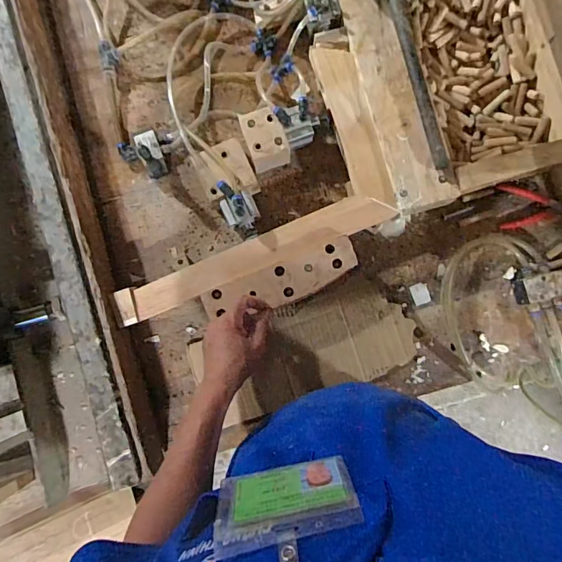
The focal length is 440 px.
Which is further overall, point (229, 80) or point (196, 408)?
point (229, 80)

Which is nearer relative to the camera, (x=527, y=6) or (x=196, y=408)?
(x=196, y=408)

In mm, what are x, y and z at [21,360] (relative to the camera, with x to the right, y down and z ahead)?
(-433, 134, 736)

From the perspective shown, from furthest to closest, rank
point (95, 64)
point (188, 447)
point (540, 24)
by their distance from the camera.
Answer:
point (95, 64) → point (540, 24) → point (188, 447)

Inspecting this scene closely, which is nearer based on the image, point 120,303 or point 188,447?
point 188,447

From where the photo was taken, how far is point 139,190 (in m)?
0.77

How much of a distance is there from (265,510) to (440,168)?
22.76 inches

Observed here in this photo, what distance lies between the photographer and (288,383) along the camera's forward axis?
0.75 meters

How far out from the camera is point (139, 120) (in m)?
0.78

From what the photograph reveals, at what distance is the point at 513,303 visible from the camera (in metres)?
0.75

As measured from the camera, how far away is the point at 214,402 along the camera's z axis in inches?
23.27

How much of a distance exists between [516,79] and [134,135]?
0.65m

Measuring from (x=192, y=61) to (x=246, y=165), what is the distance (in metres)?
0.23

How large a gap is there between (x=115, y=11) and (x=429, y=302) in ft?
2.48

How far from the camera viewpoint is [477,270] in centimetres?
75.4

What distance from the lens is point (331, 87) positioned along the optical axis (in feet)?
2.39

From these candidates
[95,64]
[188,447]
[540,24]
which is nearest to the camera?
[188,447]

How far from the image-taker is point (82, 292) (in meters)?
0.67

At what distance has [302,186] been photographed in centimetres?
76.5

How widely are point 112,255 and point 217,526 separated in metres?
0.56

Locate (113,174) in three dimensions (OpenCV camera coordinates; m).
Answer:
(-0.294, -0.187, 0.773)

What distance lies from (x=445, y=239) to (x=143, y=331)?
21.32 inches

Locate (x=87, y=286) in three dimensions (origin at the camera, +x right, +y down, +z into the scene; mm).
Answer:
(-297, 8, 676)
